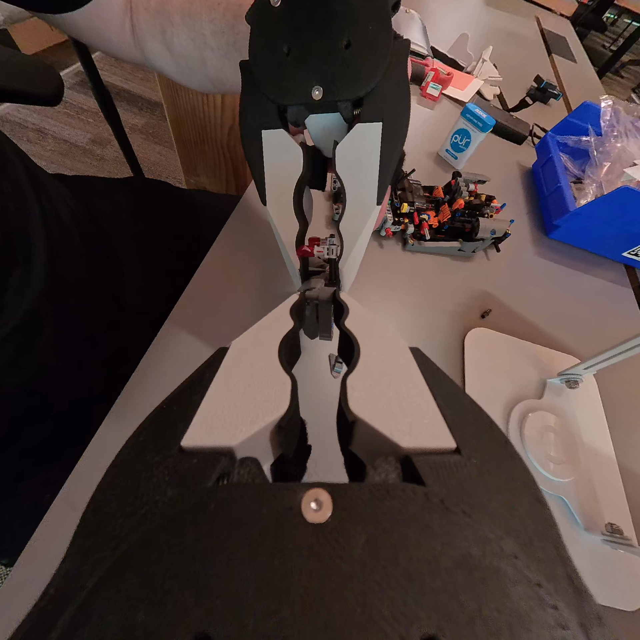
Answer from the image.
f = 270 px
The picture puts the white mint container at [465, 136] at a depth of 415 millimetres.
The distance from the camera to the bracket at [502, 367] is 297 millimetres.
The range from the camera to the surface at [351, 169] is 152 millimetres.
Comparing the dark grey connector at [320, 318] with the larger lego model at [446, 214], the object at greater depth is the larger lego model.
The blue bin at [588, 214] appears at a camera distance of 368 millimetres.
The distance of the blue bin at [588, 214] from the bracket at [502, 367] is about 267 millimetres.
